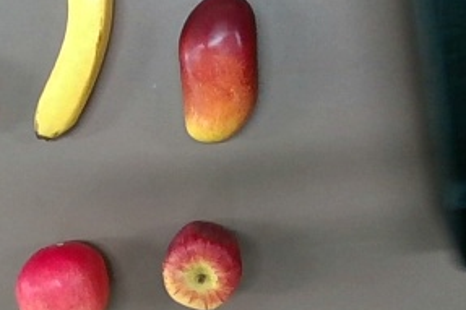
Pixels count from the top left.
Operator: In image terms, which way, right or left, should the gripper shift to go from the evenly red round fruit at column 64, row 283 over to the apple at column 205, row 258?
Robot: Right.
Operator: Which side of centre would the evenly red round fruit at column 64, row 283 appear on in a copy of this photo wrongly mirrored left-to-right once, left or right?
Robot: Right.
